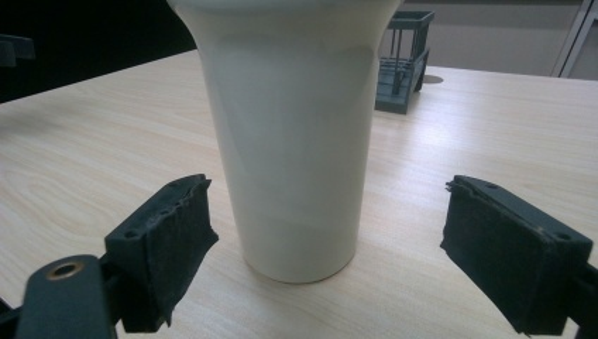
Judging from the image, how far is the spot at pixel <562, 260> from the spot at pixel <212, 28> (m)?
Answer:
0.120
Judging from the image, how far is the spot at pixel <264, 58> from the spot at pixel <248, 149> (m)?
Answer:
0.042
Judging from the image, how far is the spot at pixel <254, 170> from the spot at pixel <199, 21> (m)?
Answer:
0.065
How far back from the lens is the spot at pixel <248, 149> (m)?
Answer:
0.139
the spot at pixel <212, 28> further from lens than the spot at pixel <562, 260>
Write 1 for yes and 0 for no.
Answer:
1
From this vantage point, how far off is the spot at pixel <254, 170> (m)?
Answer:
0.145
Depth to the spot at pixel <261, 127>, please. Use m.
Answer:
0.130
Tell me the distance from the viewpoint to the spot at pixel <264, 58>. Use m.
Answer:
0.112
